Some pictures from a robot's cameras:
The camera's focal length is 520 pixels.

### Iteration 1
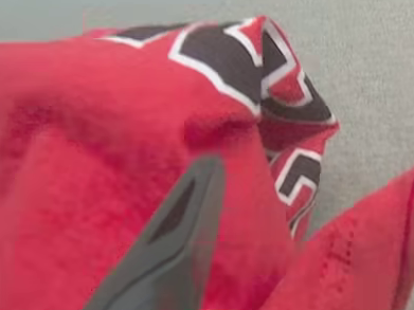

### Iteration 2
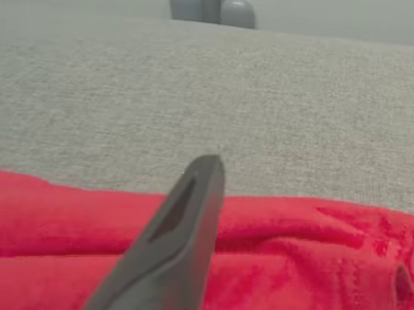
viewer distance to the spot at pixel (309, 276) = 5.7 inches
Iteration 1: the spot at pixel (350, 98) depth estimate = 10.2 inches
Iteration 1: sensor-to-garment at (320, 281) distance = 4.6 inches
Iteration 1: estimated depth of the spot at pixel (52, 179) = 6.0 inches
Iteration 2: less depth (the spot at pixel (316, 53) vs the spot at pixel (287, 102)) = the spot at pixel (287, 102)
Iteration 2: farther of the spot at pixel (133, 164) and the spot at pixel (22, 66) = the spot at pixel (22, 66)
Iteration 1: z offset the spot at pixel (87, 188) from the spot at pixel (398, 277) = 1.5 inches
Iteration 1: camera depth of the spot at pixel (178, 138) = 5.3 inches
